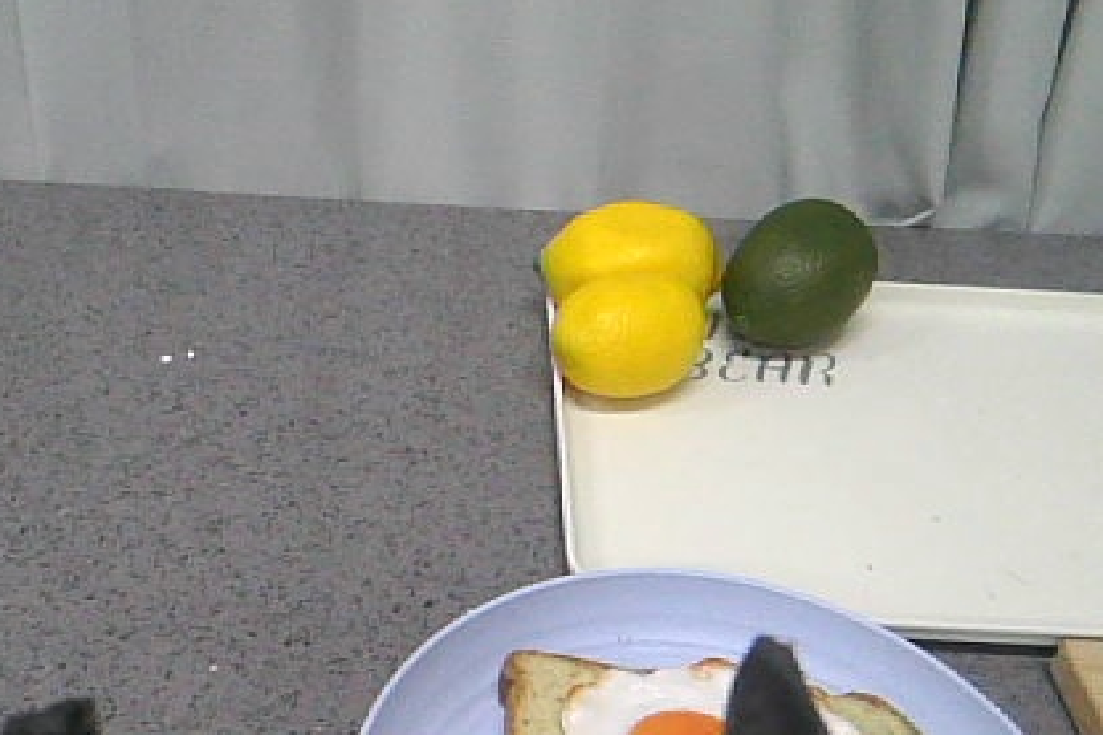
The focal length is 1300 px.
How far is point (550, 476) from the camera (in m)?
0.567
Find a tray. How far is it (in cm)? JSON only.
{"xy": [992, 468], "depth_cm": 58.3}
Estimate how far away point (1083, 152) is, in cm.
74.9
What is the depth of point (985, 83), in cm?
72.1
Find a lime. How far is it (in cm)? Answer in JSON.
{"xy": [804, 264], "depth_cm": 61.6}
